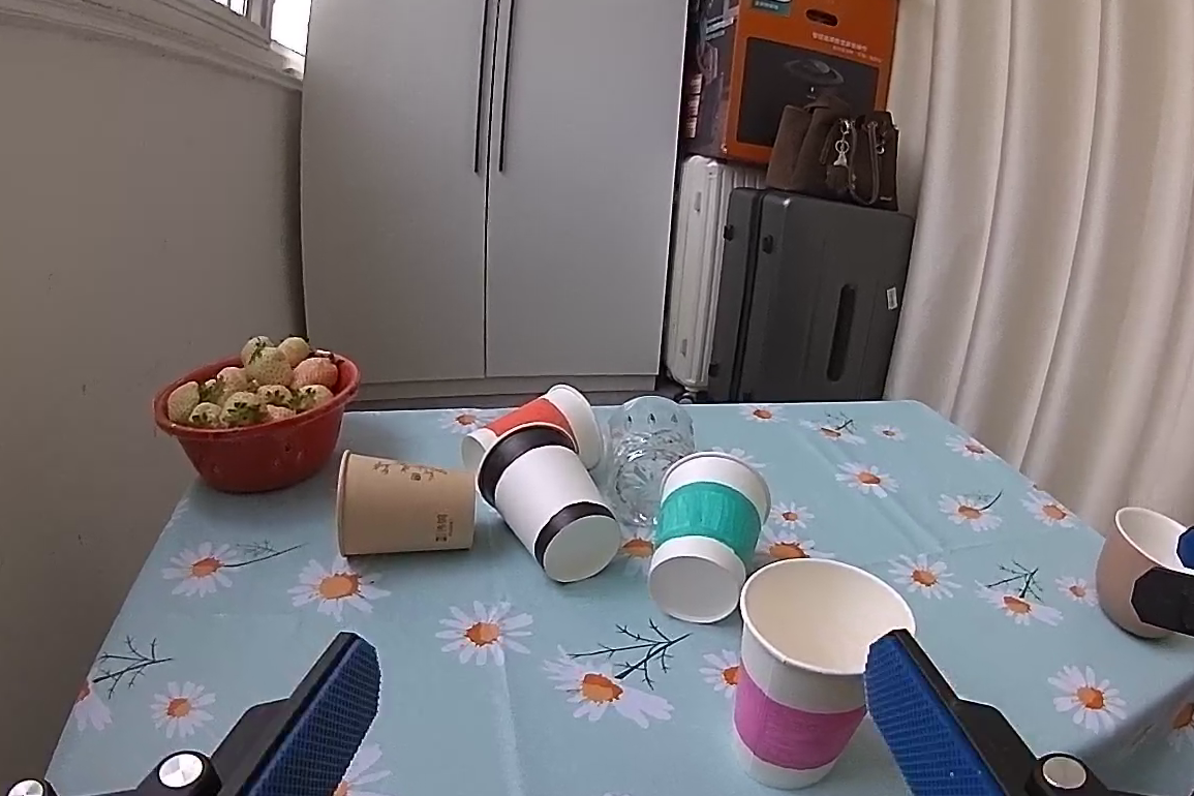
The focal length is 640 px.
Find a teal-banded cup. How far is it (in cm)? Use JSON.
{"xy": [704, 530], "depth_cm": 36.0}
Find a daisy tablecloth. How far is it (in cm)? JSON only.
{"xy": [519, 704], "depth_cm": 30.5}
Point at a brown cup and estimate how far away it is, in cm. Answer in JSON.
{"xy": [404, 502], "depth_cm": 37.8}
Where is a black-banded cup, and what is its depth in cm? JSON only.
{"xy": [550, 502], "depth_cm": 38.3}
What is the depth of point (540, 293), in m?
1.681
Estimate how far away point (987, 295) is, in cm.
110.9
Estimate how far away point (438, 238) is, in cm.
154.6
